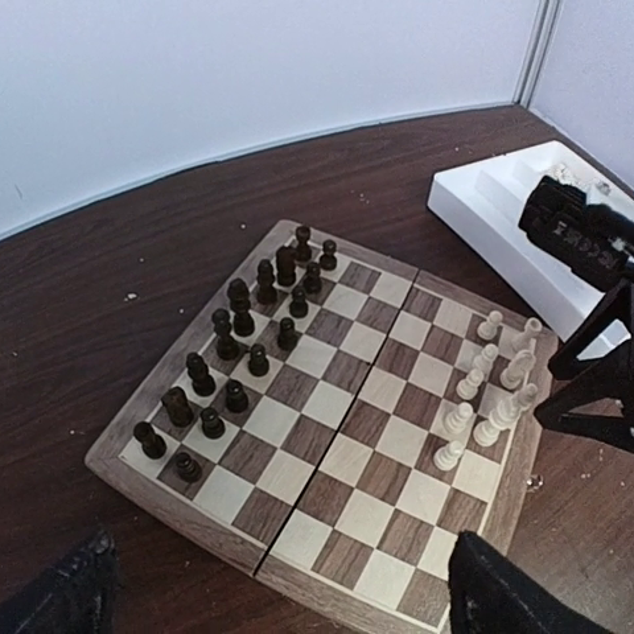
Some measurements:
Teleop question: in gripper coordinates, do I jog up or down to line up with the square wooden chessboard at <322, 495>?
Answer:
Down
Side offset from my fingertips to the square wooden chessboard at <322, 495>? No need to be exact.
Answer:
Right: 25 millimeters
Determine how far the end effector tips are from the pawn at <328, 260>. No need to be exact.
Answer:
315 millimeters
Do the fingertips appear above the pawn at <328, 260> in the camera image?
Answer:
No
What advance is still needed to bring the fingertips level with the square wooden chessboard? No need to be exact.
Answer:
142 millimeters
